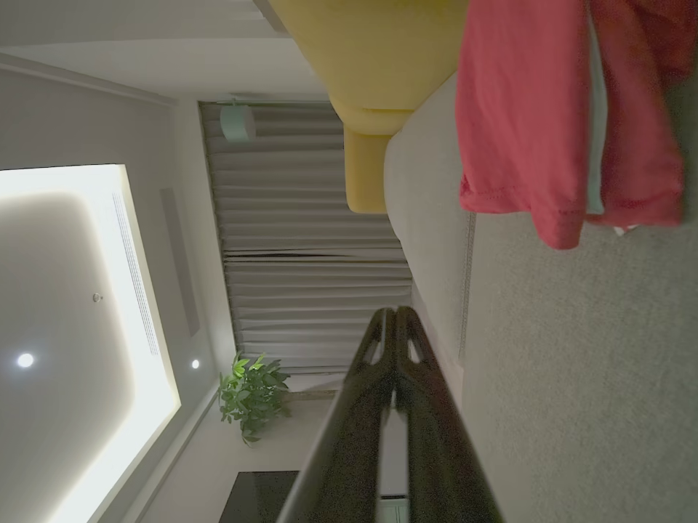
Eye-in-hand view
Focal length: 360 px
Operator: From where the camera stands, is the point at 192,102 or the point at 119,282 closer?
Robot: The point at 119,282 is nearer.
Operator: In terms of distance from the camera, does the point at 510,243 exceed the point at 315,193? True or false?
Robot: False.
